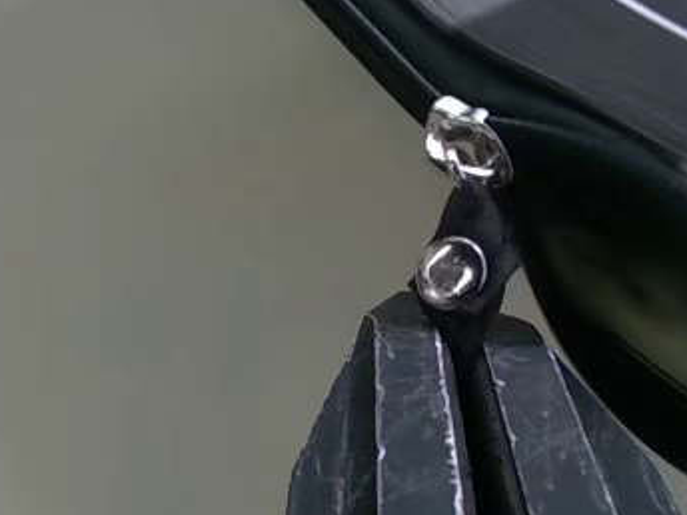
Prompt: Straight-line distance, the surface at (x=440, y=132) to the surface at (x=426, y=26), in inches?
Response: 0.6 in

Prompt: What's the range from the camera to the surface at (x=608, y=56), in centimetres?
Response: 10.7 cm

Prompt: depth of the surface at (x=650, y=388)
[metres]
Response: 0.090 m

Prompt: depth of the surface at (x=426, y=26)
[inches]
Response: 4.0 in

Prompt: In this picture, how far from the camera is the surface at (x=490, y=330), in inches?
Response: 3.3 in

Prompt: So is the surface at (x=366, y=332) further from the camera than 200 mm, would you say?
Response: No

